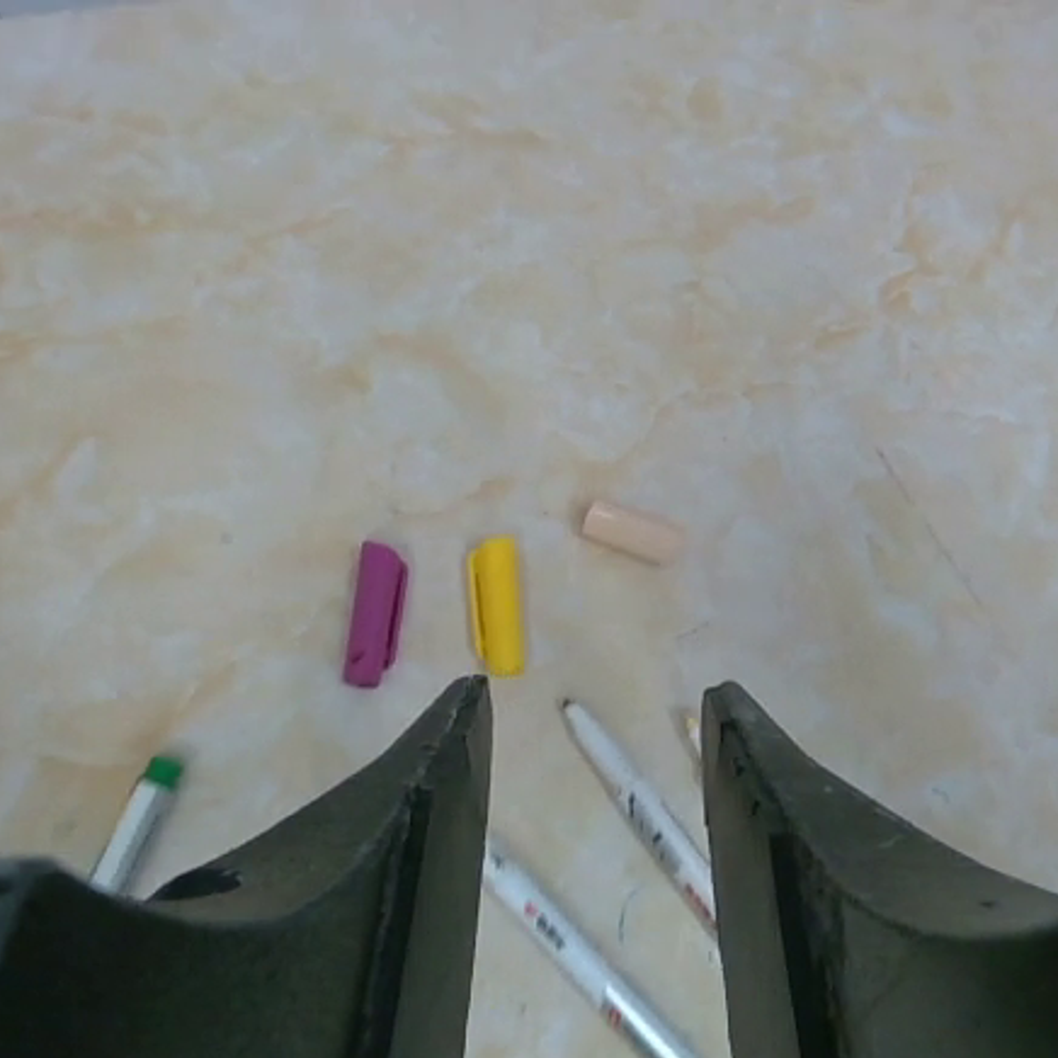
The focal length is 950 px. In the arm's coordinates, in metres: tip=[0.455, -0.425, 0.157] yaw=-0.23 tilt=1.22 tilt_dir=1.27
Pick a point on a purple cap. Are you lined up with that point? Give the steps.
Purple cap: at (379, 569)
Spot straight below the gripper: (514, 806)
Error right in the image: about -0.042 m
Error up in the image: about 0.065 m
Image right, in the arm's axes = (cos(yaw), sin(yaw)) = (cos(-0.23), sin(-0.23)) = (0.974, -0.228)
Image up, in the arm's axes = (-sin(yaw), cos(yaw)) = (0.228, 0.974)
Move = error right * image right + error up * image up = -0.042 * (0.974, -0.228) + 0.065 * (0.228, 0.974) = (-0.026, 0.073) m
Goal = tip + move = (0.455, -0.425) + (-0.026, 0.073) = (0.429, -0.352) m
Distance to move = sqrt((-0.026)^2 + 0.073^2) = 0.077 m
Lined up (within 0.02 m)? 0.077 >= 0.02, so no
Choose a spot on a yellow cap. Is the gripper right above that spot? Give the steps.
Yellow cap: at (493, 559)
Spot straight below the gripper: (514, 806)
Error right in the image: about -0.009 m
Error up in the image: about 0.071 m
Image right, in the arm's axes = (cos(yaw), sin(yaw)) = (cos(-0.23), sin(-0.23)) = (0.974, -0.228)
Image up, in the arm's axes = (-sin(yaw), cos(yaw)) = (0.228, 0.974)
Move = error right * image right + error up * image up = -0.009 * (0.974, -0.228) + 0.071 * (0.228, 0.974) = (0.007, 0.071) m
Goal = tip + move = (0.455, -0.425) + (0.007, 0.071) = (0.462, -0.354) m
Distance to move = sqrt(0.007^2 + 0.071^2) = 0.071 m
Lined up (within 0.02 m)? 0.071 >= 0.02, so no
